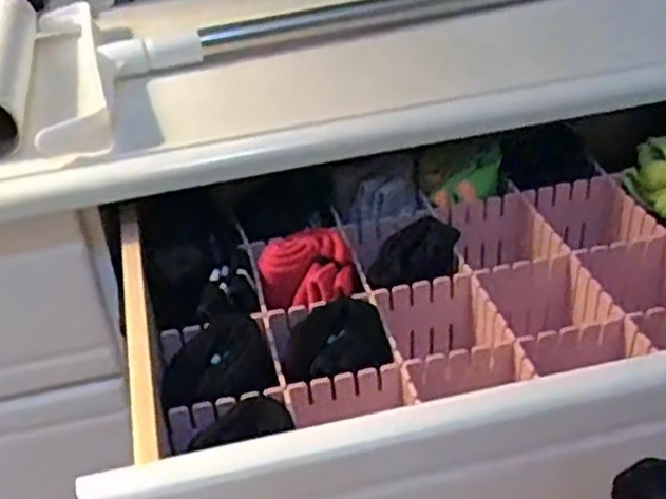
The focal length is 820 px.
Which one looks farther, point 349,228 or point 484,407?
point 349,228

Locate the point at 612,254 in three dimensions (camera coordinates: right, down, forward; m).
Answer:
(0.169, 0.003, 0.511)

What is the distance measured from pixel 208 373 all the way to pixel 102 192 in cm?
13.2

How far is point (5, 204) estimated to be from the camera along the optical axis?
0.48 metres

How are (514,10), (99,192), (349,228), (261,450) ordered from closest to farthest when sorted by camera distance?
(261,450)
(99,192)
(349,228)
(514,10)

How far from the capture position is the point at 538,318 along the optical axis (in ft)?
1.70

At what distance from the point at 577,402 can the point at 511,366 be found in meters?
0.10

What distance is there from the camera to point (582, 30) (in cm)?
70.7

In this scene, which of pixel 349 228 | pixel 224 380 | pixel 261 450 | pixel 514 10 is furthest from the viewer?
pixel 514 10

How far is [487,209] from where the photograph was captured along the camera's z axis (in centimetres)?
58.2

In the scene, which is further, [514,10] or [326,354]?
[514,10]

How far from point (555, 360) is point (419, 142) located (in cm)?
15.8

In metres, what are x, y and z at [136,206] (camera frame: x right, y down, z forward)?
(-0.122, -0.027, 0.506)

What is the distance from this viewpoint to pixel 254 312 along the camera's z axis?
473mm

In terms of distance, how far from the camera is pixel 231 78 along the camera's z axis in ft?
1.95

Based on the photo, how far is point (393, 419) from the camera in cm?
34.0

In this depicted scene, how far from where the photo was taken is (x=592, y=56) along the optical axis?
752 mm

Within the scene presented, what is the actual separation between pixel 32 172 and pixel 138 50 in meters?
0.14

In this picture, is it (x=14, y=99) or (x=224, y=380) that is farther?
(x=14, y=99)

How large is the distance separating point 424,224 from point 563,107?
0.397ft

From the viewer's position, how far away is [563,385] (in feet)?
1.15

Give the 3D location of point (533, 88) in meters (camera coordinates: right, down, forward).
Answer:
(0.126, -0.102, 0.528)

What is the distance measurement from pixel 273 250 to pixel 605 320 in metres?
0.19
